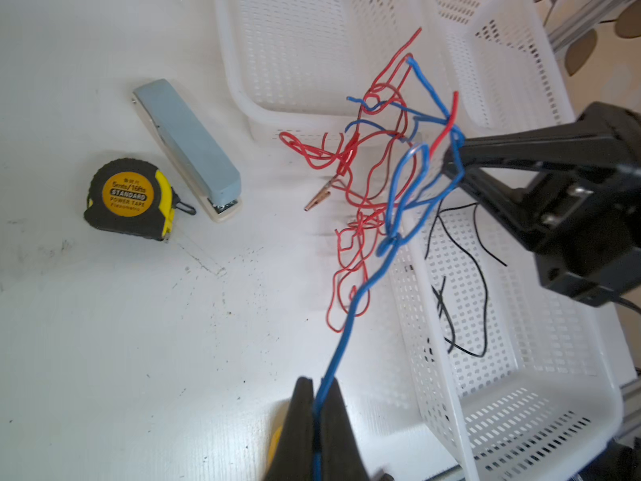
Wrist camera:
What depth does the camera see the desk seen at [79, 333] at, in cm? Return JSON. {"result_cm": 24.3}
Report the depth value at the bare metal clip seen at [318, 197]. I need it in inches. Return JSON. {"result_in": 14.1}
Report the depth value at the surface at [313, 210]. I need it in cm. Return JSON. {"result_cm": 35.5}
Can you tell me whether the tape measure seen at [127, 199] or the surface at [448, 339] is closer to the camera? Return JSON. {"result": "tape measure seen at [127, 199]"}
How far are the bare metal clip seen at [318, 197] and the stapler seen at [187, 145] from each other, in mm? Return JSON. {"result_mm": 165}
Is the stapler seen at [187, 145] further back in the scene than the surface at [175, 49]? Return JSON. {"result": false}
